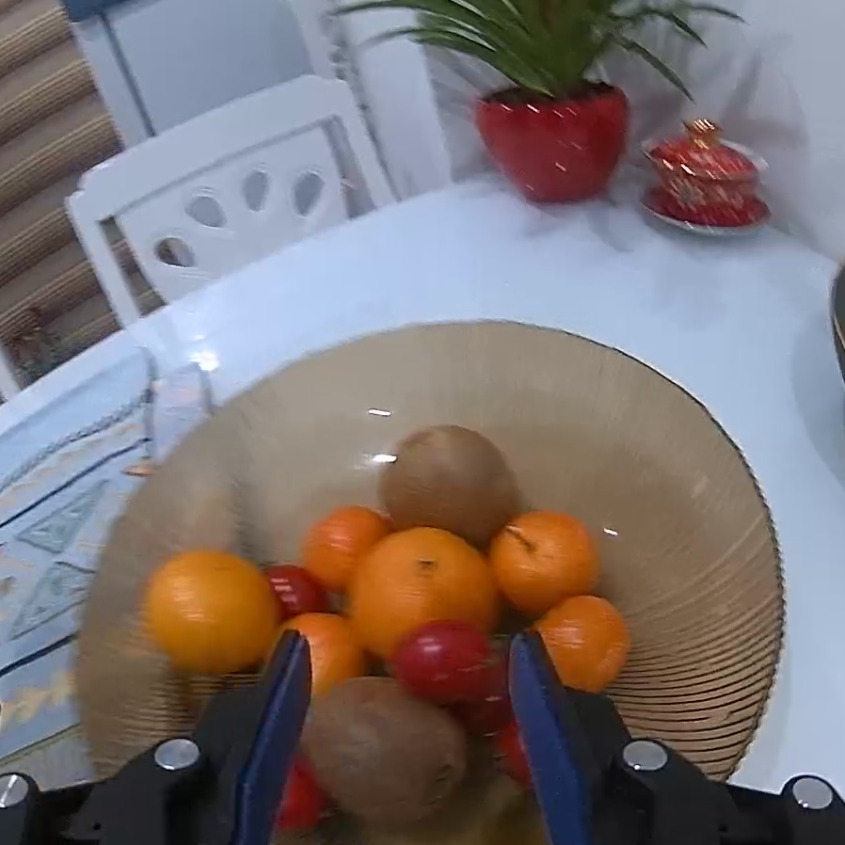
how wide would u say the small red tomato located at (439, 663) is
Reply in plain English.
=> The real-world width of the small red tomato located at (439, 663) is close to 31 millimeters.
